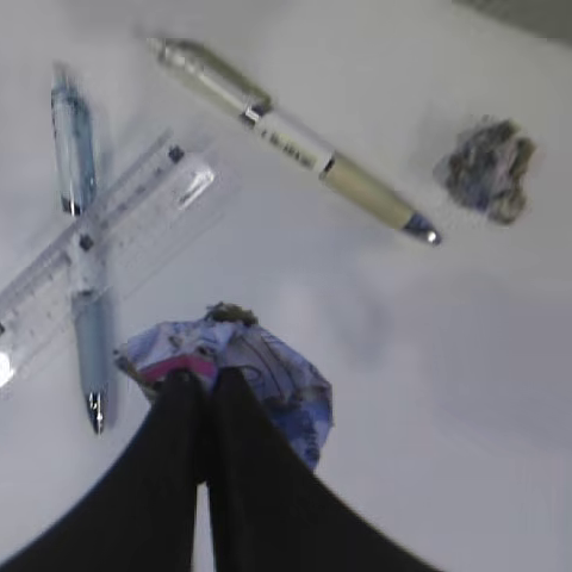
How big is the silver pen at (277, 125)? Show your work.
Real size ≈ 14.5 cm
Edge pixels: (157, 37), (437, 243)
Apparent size = √((437 - 157)² + (243 - 37)²) = 348 px
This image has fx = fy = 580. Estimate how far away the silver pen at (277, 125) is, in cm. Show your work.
Distance = focal length · real size / apparent size = 580 · 14.5 / 348 = 24.2 cm
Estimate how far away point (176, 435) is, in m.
0.090
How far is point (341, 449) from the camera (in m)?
0.237
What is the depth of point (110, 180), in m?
0.247
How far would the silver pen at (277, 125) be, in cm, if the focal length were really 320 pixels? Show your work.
Distance = focal length · real size / apparent size = 320 · 14.5 / 348 = 13.3 cm
